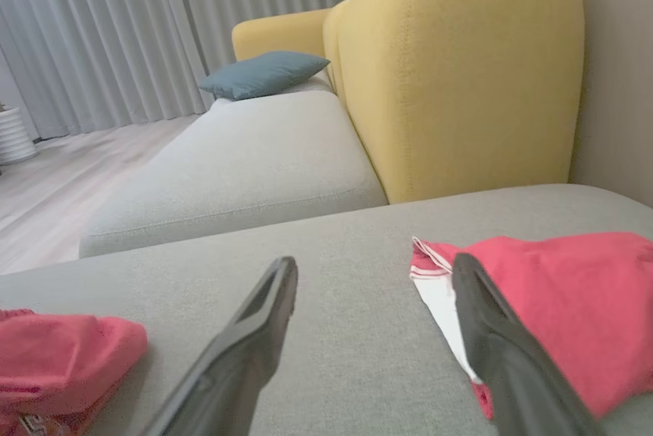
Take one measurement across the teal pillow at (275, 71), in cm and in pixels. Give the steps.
Actual size ~ 54.0 cm
Opposite edges: (209, 92), (322, 57)
Size in the image = sqrt((322 - 209)**2 + (92 - 57)**2) = 118 px
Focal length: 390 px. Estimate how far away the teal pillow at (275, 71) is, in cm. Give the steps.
Distance = focal length * actual size / size in the image = 390 * 54.0 / 118 = 178.5 cm
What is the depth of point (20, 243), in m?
1.49
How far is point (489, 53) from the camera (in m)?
0.54
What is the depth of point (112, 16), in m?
3.11
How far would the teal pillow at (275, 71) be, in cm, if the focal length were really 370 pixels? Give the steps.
Distance = focal length * actual size / size in the image = 370 * 54.0 / 118 = 169.3 cm
